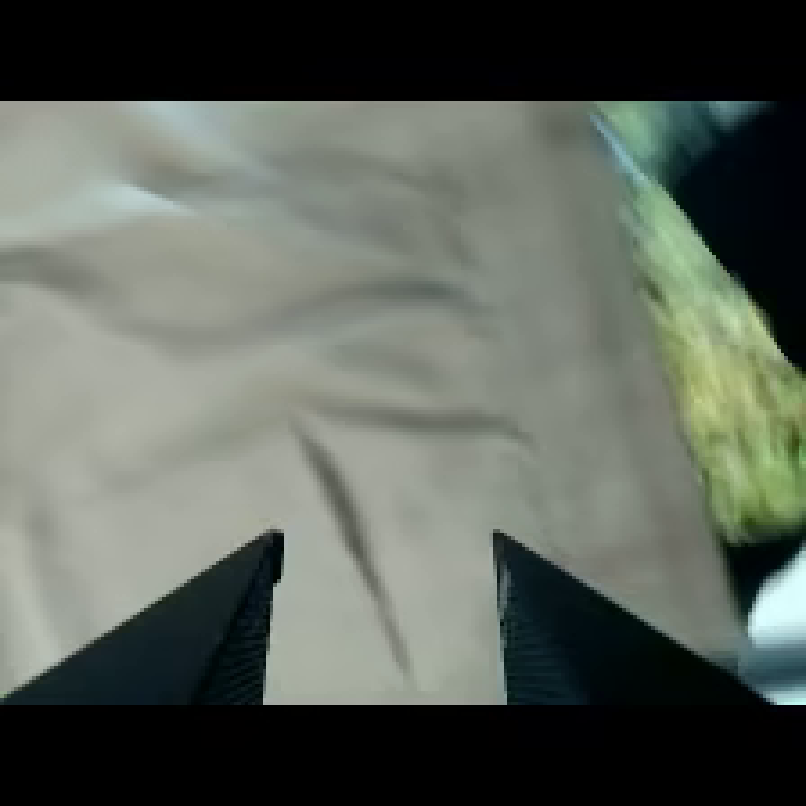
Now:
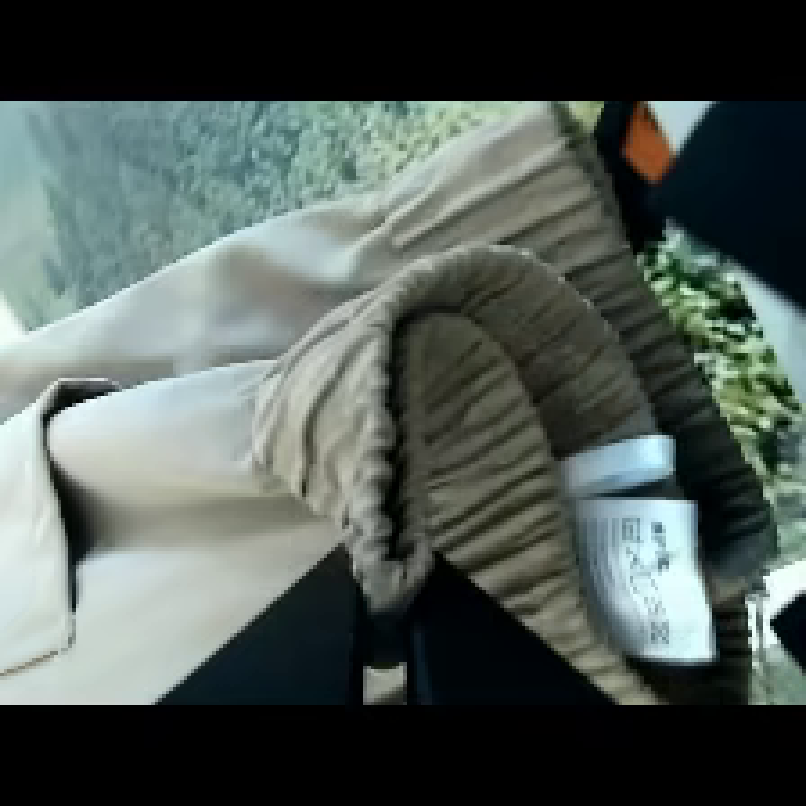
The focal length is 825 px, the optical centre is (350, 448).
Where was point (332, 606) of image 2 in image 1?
on the gripper
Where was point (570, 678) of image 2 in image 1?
on the gripper
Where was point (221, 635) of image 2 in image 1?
[205, 180]
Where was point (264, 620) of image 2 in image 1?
on the gripper
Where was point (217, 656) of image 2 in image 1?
on the gripper
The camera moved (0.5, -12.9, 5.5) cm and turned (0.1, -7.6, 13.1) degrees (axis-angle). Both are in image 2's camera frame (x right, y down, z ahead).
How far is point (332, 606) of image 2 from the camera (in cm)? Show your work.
Same point in image 1: it moves with the camera, so can't triangulate
Depth: about 13.0 cm
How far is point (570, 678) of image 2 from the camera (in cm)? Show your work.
Same point in image 1: it moves with the camera, so can't triangulate
Depth: about 10.7 cm
